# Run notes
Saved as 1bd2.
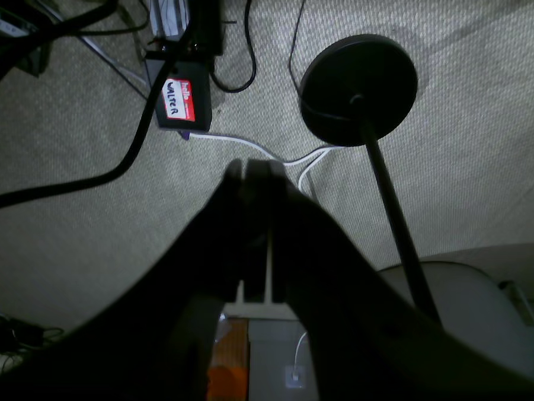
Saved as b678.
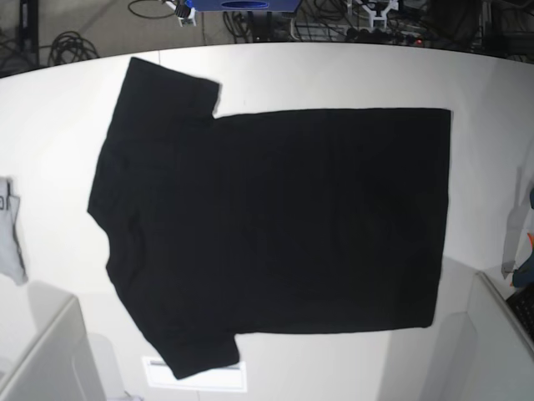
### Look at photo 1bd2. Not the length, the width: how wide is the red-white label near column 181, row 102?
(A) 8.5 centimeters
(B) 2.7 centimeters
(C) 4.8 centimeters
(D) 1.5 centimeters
C

